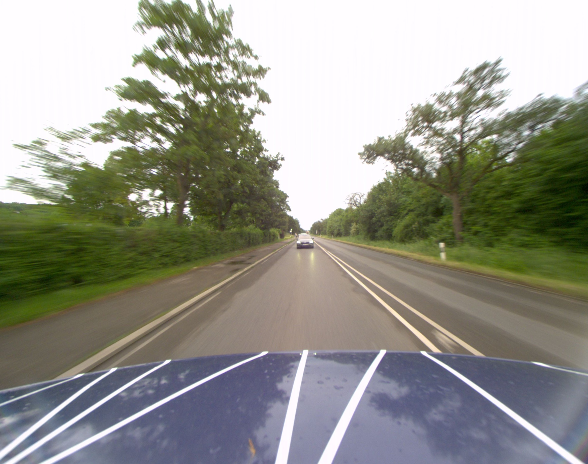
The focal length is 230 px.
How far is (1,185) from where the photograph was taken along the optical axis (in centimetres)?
692

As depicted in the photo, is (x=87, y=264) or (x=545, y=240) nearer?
(x=87, y=264)

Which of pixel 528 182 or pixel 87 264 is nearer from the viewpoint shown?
pixel 87 264

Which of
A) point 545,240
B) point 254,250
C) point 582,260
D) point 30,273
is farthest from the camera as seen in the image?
point 254,250

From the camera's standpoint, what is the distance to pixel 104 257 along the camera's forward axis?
7.57 m

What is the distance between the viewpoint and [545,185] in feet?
28.8

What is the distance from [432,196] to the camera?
21.0 m

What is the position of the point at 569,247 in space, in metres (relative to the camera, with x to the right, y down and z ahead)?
(11.32, 0.64, 8.76)

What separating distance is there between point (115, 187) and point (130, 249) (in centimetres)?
230

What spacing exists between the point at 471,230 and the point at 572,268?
6785 mm

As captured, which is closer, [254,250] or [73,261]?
[73,261]

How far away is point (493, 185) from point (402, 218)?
41.6 ft

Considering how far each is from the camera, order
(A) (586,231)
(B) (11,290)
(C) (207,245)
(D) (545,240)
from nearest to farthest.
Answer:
(B) (11,290)
(A) (586,231)
(D) (545,240)
(C) (207,245)

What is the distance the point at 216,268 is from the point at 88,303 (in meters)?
6.06

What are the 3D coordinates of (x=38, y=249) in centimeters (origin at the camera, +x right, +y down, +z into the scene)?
(-610, 43, 586)

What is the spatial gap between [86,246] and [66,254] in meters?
0.70

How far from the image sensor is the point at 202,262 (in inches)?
540

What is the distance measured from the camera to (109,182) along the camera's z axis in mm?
8099

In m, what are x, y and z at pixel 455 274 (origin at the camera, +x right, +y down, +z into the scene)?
(6.52, 1.69, 8.84)

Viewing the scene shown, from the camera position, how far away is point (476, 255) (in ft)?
35.1

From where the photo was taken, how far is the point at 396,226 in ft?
82.2

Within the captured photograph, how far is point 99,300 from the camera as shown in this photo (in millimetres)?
5843

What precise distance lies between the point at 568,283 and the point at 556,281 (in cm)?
63
